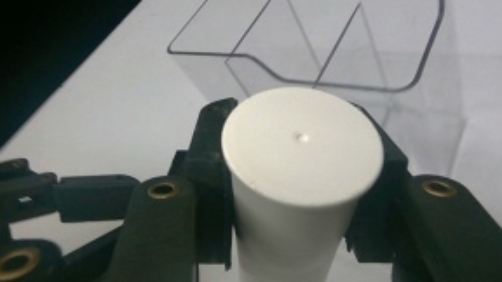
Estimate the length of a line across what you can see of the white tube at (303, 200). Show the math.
True size ≈ 2.5 cm
Opposite edges: (234, 208), (362, 194)
Apparent size = sqrt((362 - 234)^2 + (208 - 194)^2) = 129 px
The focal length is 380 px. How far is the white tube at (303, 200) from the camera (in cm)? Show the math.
Distance from the camera = focal length * true size / apparent size = 380 * 2.5 / 129 = 7.4 cm
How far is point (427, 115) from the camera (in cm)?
14.4
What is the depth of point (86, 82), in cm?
47.6
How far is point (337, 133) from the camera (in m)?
0.078
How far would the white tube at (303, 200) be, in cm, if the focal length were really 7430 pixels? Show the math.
Distance from the camera = focal length * true size / apparent size = 7430 * 2.5 / 129 = 144.0 cm
